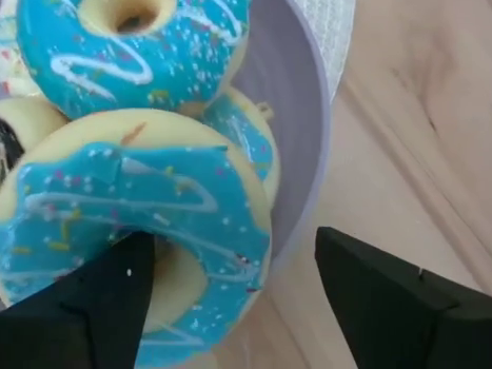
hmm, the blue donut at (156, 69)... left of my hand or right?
left
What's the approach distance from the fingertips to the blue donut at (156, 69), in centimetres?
1.4
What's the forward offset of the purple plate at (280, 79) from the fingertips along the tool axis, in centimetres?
6.0
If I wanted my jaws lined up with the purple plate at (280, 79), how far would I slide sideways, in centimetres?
2.3 right
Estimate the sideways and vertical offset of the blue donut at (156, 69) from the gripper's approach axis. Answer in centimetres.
2.5 left, then 5.1 up
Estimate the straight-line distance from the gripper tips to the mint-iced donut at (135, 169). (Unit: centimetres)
4.4
